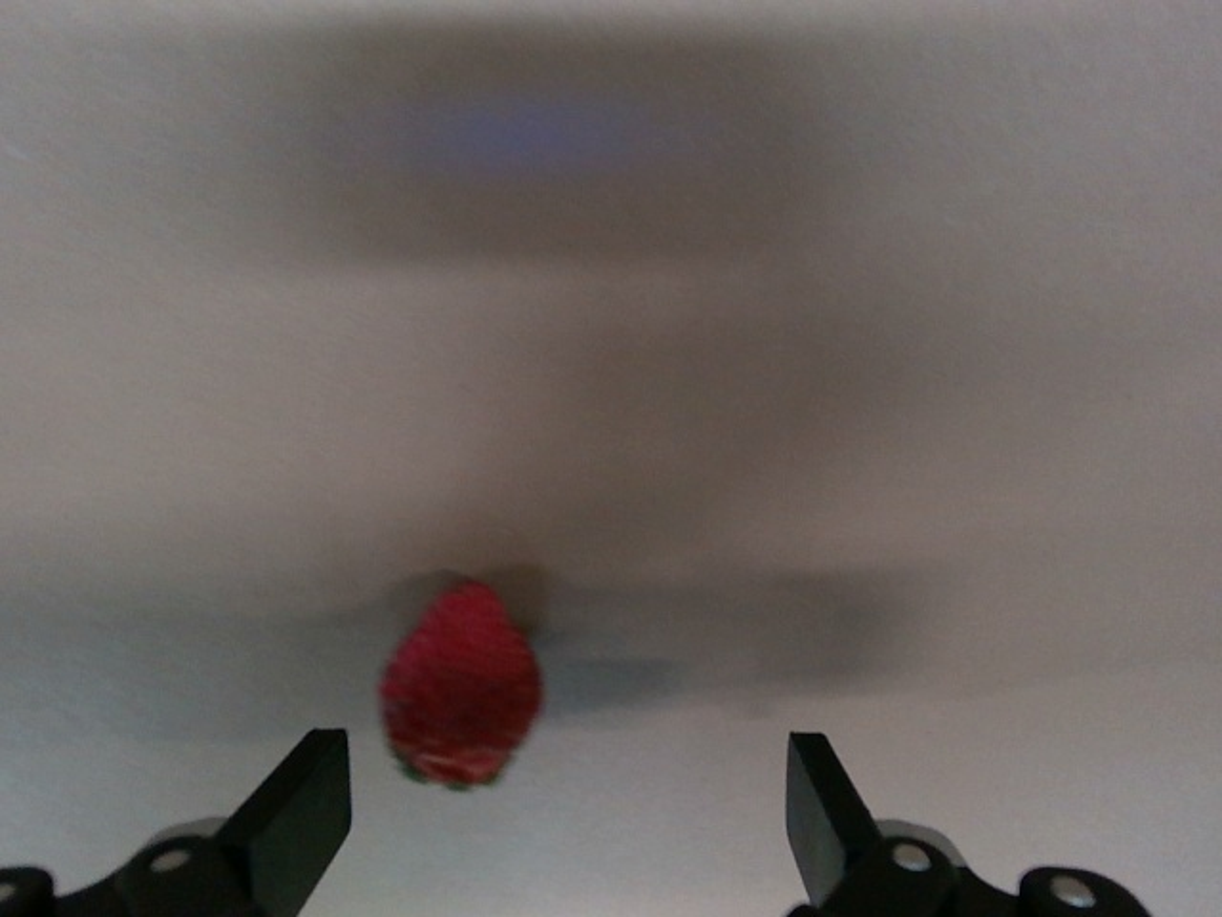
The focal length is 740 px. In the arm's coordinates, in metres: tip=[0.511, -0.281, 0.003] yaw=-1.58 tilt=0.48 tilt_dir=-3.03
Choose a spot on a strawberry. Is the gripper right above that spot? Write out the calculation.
Strawberry: pixel (461, 692)
Going straight down, the gripper lands at: (569, 719)
Error right in the picture ≈ -0.019 m
Error up in the picture ≈ 0.028 m
Picture right, in the arm's axes = (cos(yaw), sin(yaw)) = (cos(-1.58), sin(-1.58)) = (-0.009, -1.000)
Picture up, in the arm's axes = (-sin(yaw), cos(yaw)) = (1.000, -0.009)
Move = error right × picture right + error up × picture up = -0.019 × (-0.009, -1.000) + 0.028 × (1.000, -0.009) = (0.028, 0.019) m
Goal = tip + move = (0.511, -0.281) + (0.028, 0.019) = (0.539, -0.262) m
Distance to move = √(0.028² + 0.019²) = 0.034 m
Lined up (within 0.02 m)? 0.034 ≥ 0.02, so no
